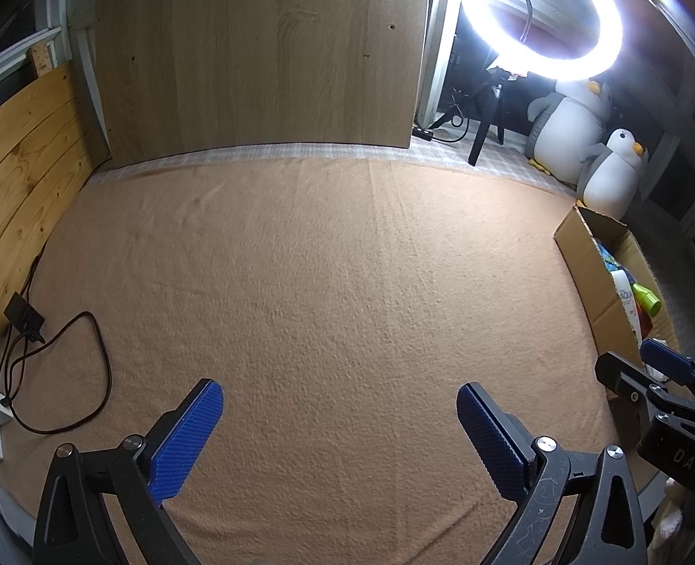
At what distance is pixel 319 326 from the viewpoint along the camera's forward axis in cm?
24.2

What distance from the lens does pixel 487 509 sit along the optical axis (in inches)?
6.05

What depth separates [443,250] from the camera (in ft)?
1.00

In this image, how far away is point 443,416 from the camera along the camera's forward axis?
0.20 m

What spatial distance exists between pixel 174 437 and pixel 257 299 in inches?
7.50

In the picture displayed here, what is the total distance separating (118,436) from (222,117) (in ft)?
1.49

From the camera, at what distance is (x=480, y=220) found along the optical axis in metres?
0.34

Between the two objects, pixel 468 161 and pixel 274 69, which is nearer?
pixel 274 69

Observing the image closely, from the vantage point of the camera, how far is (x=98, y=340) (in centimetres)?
20.6

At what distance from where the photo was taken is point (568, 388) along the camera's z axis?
21.6 cm

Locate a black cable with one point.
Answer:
[93, 351]

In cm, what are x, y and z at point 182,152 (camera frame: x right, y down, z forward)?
(-28.9, -23.3, 40.6)

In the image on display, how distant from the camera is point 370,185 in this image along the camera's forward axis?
36.1 cm

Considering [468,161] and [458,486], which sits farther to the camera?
[468,161]

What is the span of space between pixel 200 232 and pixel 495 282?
337mm

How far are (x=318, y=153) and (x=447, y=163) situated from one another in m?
0.21

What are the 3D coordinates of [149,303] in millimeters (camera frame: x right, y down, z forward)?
(-199, 19, 238)

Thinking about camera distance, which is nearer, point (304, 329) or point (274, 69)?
point (304, 329)
